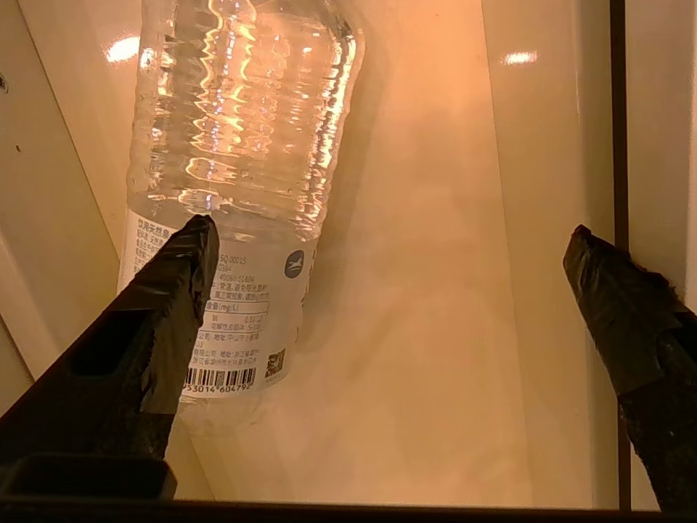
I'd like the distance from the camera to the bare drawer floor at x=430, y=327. 9.8 inches or so.
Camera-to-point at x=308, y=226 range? I'd estimate 6.5 inches.
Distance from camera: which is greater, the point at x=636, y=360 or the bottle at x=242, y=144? The bottle at x=242, y=144 is the more distant one.
